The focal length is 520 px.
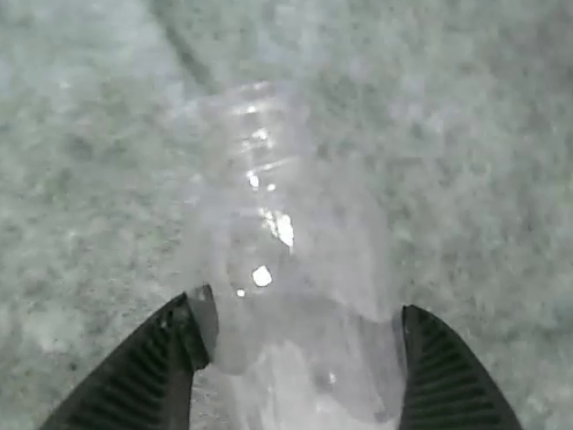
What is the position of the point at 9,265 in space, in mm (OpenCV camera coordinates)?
(-75, 14, 141)

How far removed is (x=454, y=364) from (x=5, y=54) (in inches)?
4.95

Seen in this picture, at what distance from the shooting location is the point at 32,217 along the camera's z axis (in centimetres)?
13.8

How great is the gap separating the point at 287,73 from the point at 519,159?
0.07 meters

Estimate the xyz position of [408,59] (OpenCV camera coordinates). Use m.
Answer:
(0.032, -0.041, 0.138)

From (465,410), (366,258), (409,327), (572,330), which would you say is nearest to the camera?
(465,410)

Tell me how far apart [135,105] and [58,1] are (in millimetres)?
29

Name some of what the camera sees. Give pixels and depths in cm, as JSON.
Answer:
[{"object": "held bottle", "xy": [288, 299], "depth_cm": 14.1}, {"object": "carpet", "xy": [47, 125], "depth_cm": 13.3}]

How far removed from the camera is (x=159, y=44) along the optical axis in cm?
13.1

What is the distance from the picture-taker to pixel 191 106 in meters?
0.14

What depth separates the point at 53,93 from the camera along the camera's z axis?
0.13 m

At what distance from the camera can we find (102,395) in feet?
0.30

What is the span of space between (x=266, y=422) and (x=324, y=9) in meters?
0.11

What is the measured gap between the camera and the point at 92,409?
8.8cm

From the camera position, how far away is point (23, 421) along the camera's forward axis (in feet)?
0.50

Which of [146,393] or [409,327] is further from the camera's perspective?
[409,327]

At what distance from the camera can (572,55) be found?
0.470ft

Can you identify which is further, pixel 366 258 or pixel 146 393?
pixel 366 258
